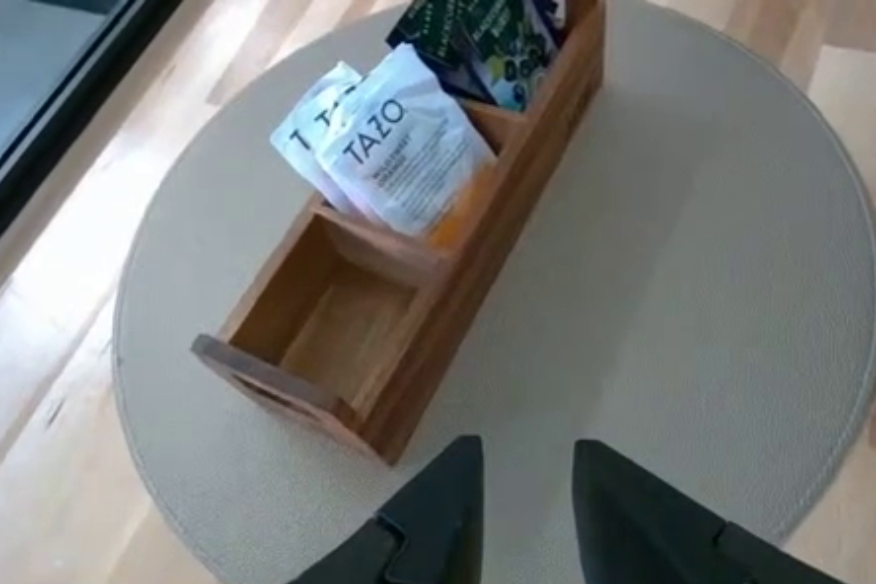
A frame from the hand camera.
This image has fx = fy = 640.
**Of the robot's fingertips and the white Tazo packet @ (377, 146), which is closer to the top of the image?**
the white Tazo packet @ (377, 146)

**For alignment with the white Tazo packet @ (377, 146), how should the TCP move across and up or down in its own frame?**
5.4 cm left, then 4.9 cm up

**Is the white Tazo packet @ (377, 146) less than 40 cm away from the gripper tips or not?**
yes

